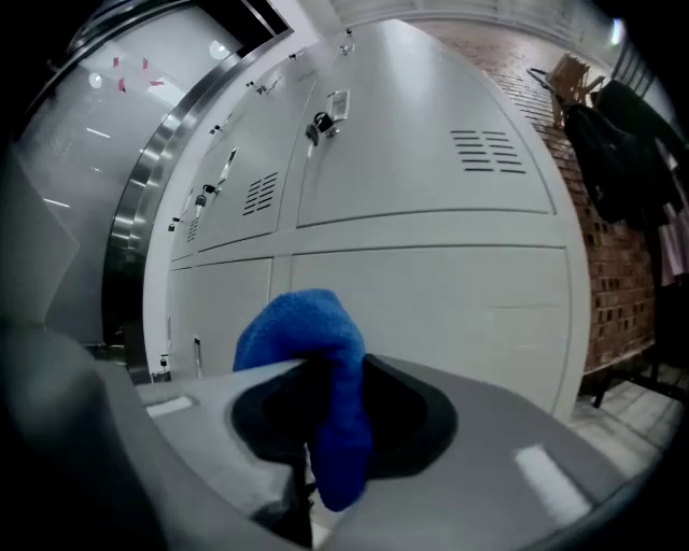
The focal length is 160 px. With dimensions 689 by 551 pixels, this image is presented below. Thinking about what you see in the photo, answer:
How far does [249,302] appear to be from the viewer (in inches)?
7.32

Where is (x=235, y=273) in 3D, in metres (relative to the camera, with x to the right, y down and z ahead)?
(-0.158, 0.000, 0.206)

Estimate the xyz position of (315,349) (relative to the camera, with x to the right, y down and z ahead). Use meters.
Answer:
(-0.017, 0.043, 0.087)

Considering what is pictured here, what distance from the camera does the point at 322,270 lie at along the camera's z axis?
152 millimetres

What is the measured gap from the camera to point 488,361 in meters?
0.089

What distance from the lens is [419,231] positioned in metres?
0.123

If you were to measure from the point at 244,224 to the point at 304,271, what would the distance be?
0.464 feet

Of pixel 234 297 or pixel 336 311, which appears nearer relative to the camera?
pixel 336 311

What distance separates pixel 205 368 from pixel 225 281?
18.4 cm

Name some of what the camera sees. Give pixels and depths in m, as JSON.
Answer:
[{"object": "blue cloth", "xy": [346, 407], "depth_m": 0.086}, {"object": "pale cabinet door", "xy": [431, 313], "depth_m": 0.111}]

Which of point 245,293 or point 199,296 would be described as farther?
point 199,296

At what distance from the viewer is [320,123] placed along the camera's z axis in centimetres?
15.3

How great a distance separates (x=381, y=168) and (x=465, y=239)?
103 mm

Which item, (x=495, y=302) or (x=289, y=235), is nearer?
(x=495, y=302)

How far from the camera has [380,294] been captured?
0.128m

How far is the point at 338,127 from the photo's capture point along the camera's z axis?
177 mm

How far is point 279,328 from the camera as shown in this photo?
8.3cm

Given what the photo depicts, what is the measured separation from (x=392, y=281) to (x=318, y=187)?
0.131m
